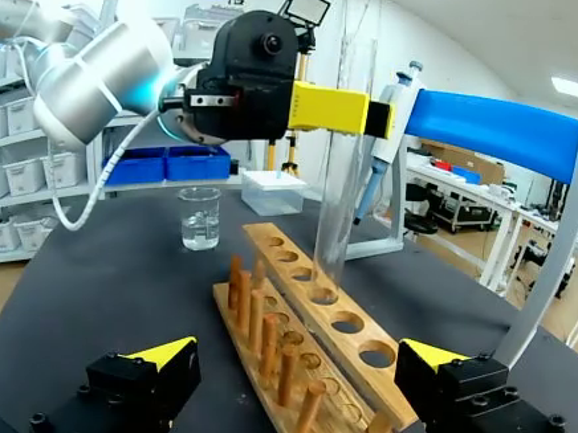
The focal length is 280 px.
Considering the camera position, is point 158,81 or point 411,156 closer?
point 158,81

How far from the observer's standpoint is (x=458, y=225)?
290.8 centimetres

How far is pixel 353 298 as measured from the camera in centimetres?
32.7

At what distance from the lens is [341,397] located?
0.580ft

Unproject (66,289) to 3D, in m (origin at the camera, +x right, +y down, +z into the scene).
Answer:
(-0.290, 0.085, 0.269)

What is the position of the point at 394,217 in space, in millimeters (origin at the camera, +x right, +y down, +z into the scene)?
(180, 0, 458)

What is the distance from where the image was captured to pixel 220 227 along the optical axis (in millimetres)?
497

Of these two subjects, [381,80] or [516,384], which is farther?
[381,80]

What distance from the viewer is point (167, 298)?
0.29 meters

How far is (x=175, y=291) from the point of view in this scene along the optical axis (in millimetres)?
306

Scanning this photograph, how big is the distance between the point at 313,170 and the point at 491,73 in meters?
3.83

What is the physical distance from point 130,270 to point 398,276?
15.07 inches

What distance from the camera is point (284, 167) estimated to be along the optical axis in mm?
2093

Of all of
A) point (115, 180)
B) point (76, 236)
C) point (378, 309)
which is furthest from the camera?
point (115, 180)

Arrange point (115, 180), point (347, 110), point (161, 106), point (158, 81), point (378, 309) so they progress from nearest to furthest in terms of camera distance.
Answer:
point (347, 110), point (161, 106), point (158, 81), point (378, 309), point (115, 180)

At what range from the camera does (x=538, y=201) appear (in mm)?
3828

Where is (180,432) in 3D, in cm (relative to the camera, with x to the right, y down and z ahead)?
(-8.0, 15.1, 14.4)

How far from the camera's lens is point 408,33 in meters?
2.59

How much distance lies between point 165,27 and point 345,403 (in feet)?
6.30

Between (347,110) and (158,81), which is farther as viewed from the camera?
(158,81)

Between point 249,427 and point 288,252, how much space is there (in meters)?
0.15

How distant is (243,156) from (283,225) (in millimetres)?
1928

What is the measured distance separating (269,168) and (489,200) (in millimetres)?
1455
